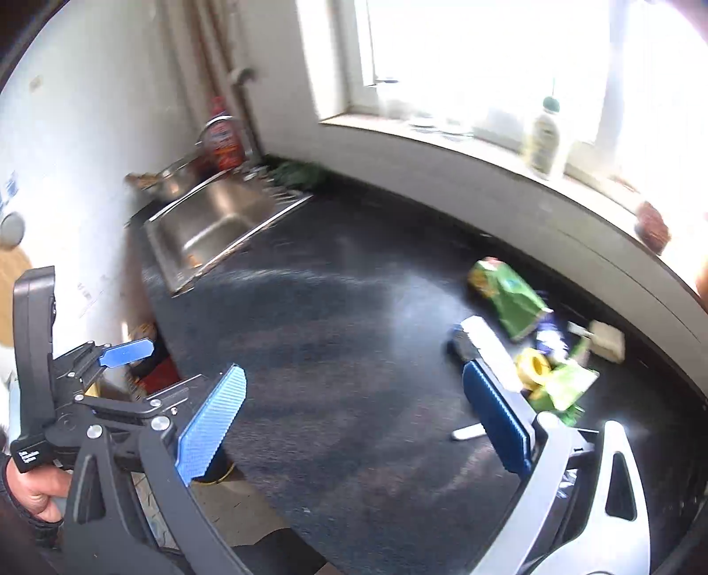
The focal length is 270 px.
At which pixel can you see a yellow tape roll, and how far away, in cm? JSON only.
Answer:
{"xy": [536, 365], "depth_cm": 29.9}

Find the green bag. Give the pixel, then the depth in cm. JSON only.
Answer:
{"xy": [513, 297], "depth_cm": 34.0}

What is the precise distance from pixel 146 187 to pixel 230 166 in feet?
1.06

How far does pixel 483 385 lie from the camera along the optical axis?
9.2 centimetres

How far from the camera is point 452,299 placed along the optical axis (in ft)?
1.33

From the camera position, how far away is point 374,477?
258 millimetres

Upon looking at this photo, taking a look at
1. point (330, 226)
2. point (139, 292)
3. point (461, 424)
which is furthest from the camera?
point (139, 292)

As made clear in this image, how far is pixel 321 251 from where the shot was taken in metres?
0.50

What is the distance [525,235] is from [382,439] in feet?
1.24

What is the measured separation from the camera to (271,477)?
26.3 cm

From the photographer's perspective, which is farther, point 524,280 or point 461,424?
point 524,280

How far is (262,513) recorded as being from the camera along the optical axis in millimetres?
755

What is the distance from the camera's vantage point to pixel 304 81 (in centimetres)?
47.4

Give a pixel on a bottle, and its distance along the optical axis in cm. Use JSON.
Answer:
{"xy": [542, 137], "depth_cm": 27.3}

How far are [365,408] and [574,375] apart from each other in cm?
28.4

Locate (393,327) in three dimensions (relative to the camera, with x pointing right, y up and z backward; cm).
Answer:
(5.4, -5.5, -38.6)

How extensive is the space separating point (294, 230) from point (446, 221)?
31.0cm

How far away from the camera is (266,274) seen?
1.575ft

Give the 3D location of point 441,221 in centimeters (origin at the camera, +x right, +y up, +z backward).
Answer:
(16.0, 12.8, -48.1)

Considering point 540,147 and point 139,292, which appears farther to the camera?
point 139,292
